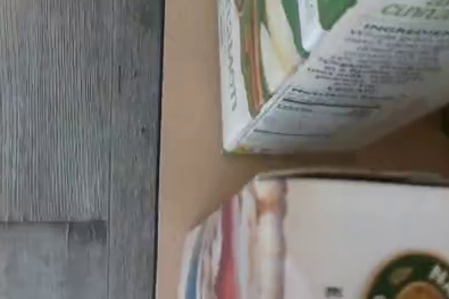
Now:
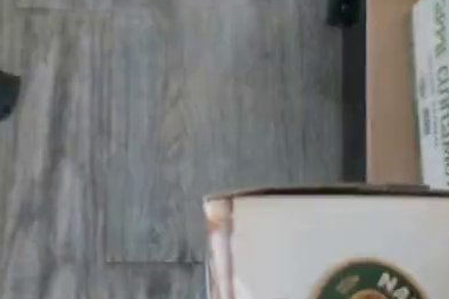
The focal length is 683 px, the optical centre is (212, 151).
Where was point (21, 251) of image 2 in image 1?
out of view
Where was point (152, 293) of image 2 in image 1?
out of view
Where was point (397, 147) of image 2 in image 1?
[196, 67]
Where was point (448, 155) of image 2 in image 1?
[230, 60]
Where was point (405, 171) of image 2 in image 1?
[205, 96]
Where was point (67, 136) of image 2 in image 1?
out of view
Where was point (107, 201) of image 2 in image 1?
out of view
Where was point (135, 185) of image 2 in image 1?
out of view
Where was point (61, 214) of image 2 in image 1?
out of view
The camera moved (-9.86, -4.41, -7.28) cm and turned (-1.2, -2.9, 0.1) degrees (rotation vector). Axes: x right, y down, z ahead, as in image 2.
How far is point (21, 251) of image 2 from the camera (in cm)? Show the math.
In image 1: out of view, so can't triangulate
Depth by eye ≈ 46.1 cm
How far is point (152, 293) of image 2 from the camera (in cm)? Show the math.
In image 1: out of view, so can't triangulate
Depth by eye ≈ 45.8 cm
